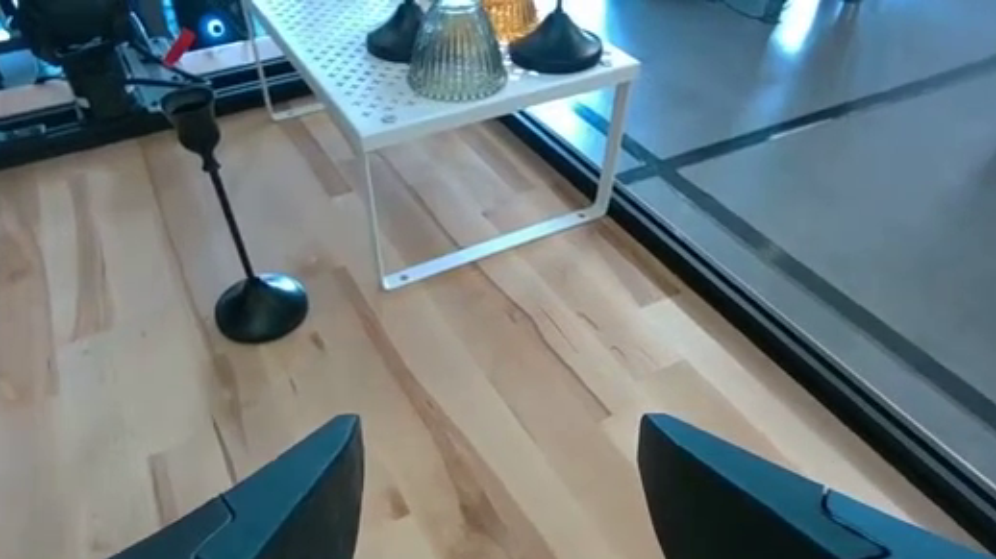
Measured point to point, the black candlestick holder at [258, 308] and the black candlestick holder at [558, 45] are 28.4 cm apart.
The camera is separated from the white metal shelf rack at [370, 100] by 41.4 cm.
